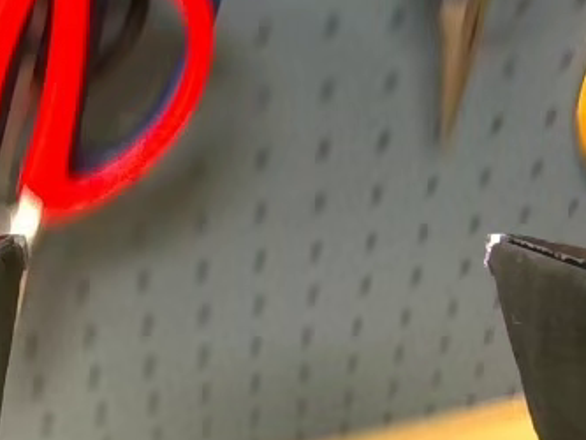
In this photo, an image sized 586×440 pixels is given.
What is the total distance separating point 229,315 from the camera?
0.298m

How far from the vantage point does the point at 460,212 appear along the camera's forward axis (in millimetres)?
303

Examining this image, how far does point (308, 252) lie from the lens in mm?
291

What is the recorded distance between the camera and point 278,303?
303 mm

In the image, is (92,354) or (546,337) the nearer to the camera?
(546,337)

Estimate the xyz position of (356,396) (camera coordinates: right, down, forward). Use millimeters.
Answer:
(30, 88, 356)

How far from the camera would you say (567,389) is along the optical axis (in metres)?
0.093

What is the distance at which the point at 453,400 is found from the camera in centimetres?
38.2

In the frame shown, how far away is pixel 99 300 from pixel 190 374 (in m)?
0.063

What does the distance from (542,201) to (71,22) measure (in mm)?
224

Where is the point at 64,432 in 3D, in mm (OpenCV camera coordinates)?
(-105, 98, 310)

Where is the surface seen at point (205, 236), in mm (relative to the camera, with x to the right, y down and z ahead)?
(-35, 7, 269)

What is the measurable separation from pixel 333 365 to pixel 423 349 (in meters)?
0.046

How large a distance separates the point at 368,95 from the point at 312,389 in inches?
6.18

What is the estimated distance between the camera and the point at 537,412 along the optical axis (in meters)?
0.100

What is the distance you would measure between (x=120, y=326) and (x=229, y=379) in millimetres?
64

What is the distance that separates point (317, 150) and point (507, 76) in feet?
0.249

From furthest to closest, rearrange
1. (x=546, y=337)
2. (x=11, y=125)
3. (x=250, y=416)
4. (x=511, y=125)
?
(x=250, y=416) → (x=511, y=125) → (x=11, y=125) → (x=546, y=337)

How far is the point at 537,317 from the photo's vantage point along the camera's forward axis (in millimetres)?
101

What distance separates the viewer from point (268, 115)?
9.65 inches

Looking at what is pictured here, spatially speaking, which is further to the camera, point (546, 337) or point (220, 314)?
point (220, 314)

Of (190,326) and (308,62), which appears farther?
(190,326)

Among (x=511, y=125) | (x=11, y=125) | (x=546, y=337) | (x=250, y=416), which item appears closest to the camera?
(x=546, y=337)
